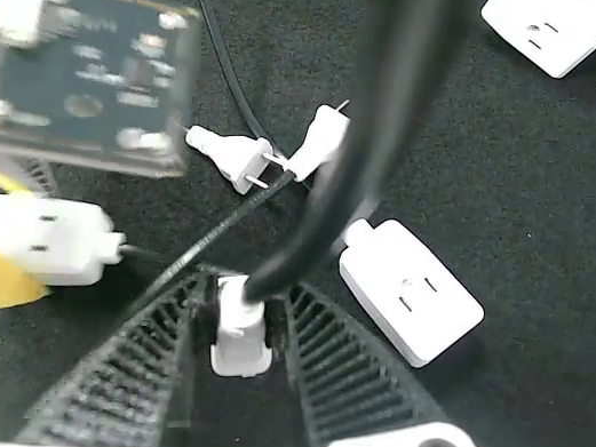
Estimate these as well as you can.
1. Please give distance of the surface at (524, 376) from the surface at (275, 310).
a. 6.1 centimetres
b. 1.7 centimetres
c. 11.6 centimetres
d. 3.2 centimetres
c
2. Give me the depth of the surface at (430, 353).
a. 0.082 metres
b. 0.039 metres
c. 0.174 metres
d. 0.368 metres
c
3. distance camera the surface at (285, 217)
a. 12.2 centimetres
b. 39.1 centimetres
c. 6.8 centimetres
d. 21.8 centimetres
d
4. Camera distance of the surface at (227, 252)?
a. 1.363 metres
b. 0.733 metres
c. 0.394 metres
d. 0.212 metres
d
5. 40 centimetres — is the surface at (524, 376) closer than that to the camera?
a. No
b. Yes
b
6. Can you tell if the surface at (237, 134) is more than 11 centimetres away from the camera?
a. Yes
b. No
a
